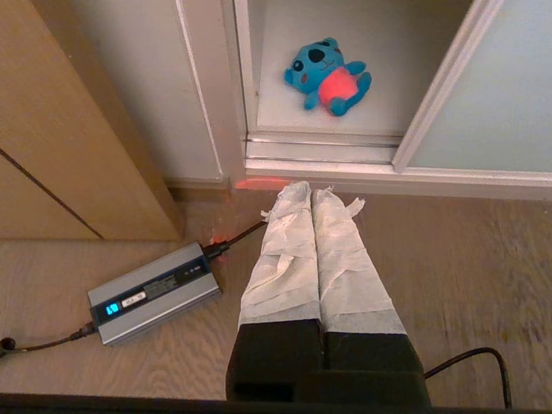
camera-to-toy at pixel 329,78 distance ... 0.764 m
the surface at 33,263 depth from viewpoint ... 0.747 m
camera-to-surface at 551,399 distance ... 0.657 m
